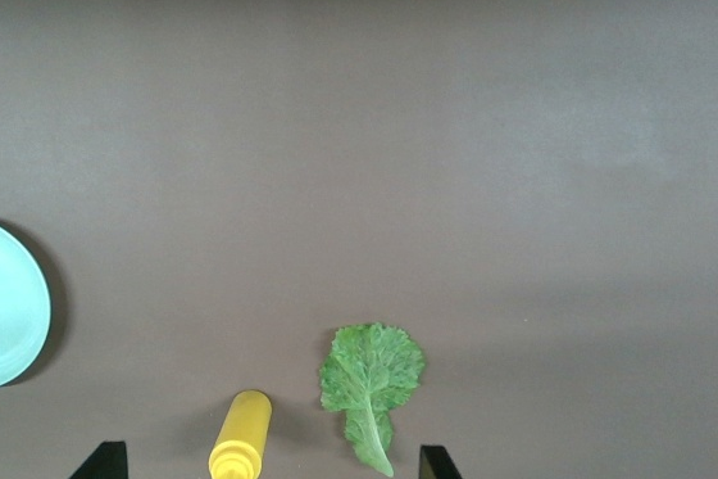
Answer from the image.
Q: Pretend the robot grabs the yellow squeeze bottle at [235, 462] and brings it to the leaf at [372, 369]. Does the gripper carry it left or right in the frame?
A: right
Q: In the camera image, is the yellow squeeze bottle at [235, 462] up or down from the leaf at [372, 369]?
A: down
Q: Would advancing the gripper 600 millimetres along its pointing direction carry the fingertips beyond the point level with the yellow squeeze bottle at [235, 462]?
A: yes
